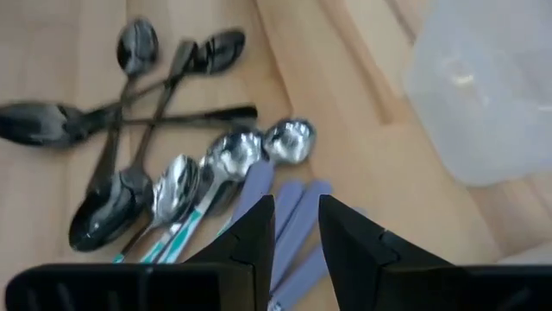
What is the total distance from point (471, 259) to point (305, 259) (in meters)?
0.115

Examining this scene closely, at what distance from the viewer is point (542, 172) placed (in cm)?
21.9

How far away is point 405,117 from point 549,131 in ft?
0.396

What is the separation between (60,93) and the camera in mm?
248

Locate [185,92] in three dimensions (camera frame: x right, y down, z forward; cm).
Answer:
(-8.1, -5.7, 24.9)

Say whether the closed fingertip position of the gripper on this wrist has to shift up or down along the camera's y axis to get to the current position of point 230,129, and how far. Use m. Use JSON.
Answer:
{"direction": "up", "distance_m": 0.041}

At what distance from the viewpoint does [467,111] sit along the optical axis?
0.241 meters

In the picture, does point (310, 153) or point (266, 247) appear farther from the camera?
point (310, 153)

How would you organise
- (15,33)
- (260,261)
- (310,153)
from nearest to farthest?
1. (260,261)
2. (310,153)
3. (15,33)

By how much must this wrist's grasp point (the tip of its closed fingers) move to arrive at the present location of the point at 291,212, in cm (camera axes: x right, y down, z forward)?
(0.1, 2.1, 9.1)

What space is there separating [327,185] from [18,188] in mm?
234

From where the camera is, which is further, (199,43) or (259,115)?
(199,43)

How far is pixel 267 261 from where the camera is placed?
2.98 inches

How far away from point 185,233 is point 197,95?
0.122 metres

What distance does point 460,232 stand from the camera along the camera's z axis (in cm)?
20.0

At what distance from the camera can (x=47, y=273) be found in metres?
0.034

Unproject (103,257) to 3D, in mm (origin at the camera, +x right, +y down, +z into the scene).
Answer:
(-118, 68, 190)

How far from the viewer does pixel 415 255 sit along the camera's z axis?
6.2 centimetres

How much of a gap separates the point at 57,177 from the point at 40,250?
55mm

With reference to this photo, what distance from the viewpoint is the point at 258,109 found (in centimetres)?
24.2

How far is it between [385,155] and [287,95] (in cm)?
9.8

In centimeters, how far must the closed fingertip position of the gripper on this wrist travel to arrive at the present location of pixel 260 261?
5.0

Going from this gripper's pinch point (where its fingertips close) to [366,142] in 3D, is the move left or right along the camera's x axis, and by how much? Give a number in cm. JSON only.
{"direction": "right", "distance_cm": 6.5}

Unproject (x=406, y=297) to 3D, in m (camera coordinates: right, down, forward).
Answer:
(0.025, 0.026, 0.052)

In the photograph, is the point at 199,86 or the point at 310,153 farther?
the point at 199,86

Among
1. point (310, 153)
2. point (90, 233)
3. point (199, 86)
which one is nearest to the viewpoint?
point (90, 233)

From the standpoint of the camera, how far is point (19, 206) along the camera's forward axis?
20.4 cm
